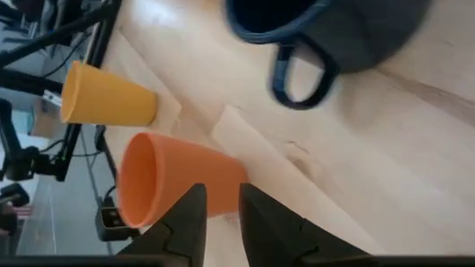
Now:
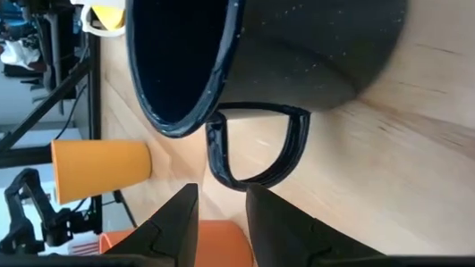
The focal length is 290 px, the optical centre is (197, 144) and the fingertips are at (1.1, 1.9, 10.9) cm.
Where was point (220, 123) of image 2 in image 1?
[293, 47]
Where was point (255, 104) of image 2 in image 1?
[317, 47]
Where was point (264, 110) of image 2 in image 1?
[317, 55]
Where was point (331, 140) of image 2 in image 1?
[345, 98]
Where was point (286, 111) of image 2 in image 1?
[328, 63]
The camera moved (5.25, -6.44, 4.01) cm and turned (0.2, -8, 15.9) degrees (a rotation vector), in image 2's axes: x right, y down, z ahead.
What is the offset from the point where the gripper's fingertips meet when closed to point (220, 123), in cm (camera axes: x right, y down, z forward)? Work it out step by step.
In image 1: (293, 47)
Lens distortion: small
With the camera's turn undone = (293, 47) rotated by (-0.2, 8, -15.9) degrees = (307, 14)
Parallax in y = 14 - 123 = -109 px
Pixels from centre = 14 - 144 = -130 px
Depth = (focal length * move down - pixels from centre * move ahead) / parallax = (290 * (-6.44) - (-130) * 4.01) / (-109) = (-1867.6 - (-521.3)) / (-109) = -1346.3 / (-109) = 12.4 cm
Right of the camera = (x - centre x) * depth / focal length = (220 - 197) * 12.4 / 290 = 1.0 cm
Down from the camera = (y - centre y) * depth / focal length = (123 - 144) * 12.4 / 290 = -0.9 cm
From the fingertips = (right, down, depth) - fingertips = (1.0, -0.9, 12.4) - (1.1, 1.9, 10.9) = (-0.1, -2.8, 1.5) cm
Between the fingers? no
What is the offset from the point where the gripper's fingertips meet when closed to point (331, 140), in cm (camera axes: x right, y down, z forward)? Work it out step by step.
In image 1: (345, 98)
Lens distortion: small
With the camera's turn undone = (345, 98) rotated by (-0.2, 8, -15.9) degrees = (379, 47)
Parallax in y = 47 - 140 = -93 px
Pixels from centre = 47 - 144 = -97 px
Depth = (focal length * move down - pixels from centre * move ahead) / parallax = (290 * (-6.44) - (-97) * 4.01) / (-93) = (-1867.6 - (-388.97)) / (-93) = -1478.63 / (-93) = 15.9 cm
Right of the camera = (x - centre x) * depth / focal length = (331 - 197) * 15.9 / 290 = 7.3 cm
Down from the camera = (y - centre y) * depth / focal length = (140 - 144) * 15.9 / 290 = -0.2 cm
From the fingertips = (right, down, depth) - fingertips = (7.3, -0.2, 15.9) - (1.1, 1.9, 10.9) = (6.2, -2.1, 5.0) cm
Between the fingers? no
